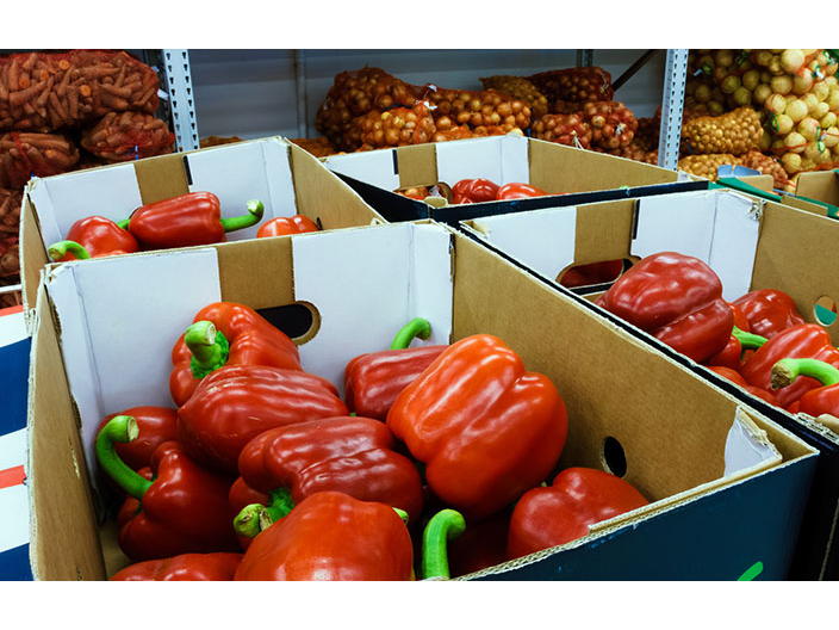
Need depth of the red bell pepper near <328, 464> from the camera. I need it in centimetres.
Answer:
56.8 cm
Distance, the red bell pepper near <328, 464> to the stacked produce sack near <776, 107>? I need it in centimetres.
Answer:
146.5 cm
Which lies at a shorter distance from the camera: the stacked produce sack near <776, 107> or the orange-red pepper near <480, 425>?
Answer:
the orange-red pepper
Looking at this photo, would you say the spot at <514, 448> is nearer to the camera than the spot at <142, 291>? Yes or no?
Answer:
yes
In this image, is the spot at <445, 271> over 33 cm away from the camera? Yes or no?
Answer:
yes
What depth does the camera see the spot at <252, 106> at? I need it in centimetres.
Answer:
172.1 cm
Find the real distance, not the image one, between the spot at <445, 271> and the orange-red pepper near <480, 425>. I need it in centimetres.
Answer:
20.8 cm
